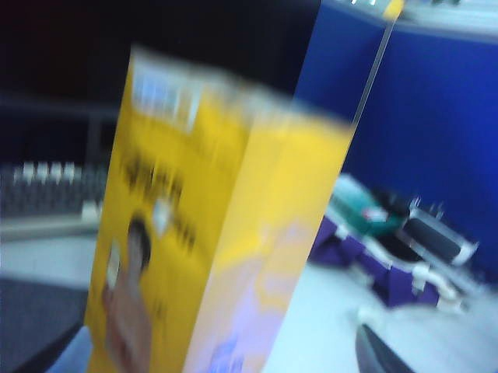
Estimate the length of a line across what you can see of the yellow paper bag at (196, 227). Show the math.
True size ≈ 16.8 cm
Edge pixels: (103, 209), (310, 249)
Size in pixels = √((310 - 103)² + (249 - 209)²) = 211 px
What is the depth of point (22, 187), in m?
0.517
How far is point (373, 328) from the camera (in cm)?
49.7
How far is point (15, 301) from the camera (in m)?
0.363
